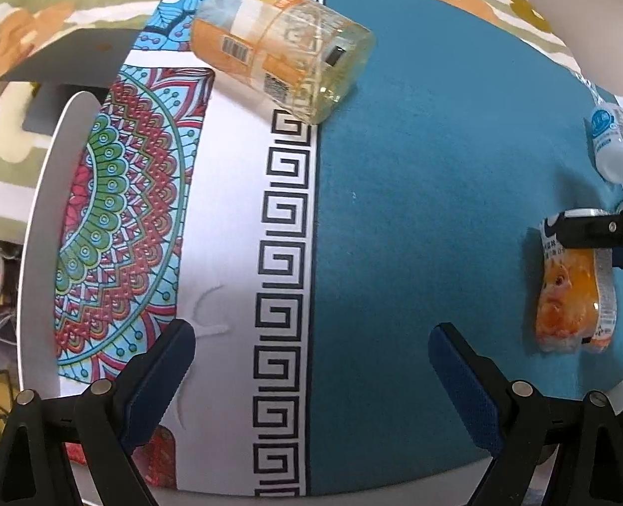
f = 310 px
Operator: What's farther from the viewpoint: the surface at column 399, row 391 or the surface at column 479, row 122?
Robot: the surface at column 479, row 122
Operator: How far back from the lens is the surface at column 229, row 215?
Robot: 0.143 metres
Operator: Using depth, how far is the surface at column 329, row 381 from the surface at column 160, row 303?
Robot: 0.088 metres
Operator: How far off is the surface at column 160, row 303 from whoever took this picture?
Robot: 0.130 metres
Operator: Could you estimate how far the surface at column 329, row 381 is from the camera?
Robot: 0.139 metres
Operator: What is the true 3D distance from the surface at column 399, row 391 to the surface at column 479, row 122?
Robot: 0.186 metres
